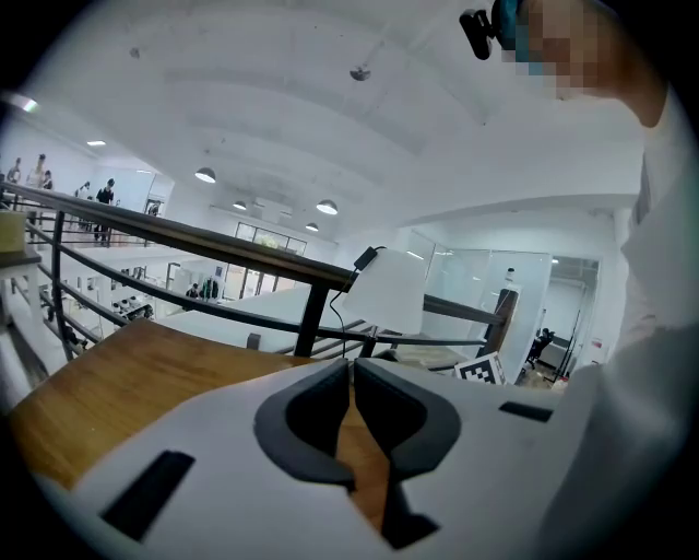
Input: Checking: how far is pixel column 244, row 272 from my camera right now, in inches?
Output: I'd estimate 244.6 inches.
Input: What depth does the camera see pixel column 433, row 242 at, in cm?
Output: Close to 390.2 centimetres.
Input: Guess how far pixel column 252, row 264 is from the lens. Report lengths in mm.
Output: Estimated at 444 millimetres.
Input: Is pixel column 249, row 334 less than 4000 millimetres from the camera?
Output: yes
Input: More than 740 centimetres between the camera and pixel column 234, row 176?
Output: no
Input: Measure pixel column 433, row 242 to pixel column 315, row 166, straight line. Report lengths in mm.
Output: They're about 3656 millimetres apart.
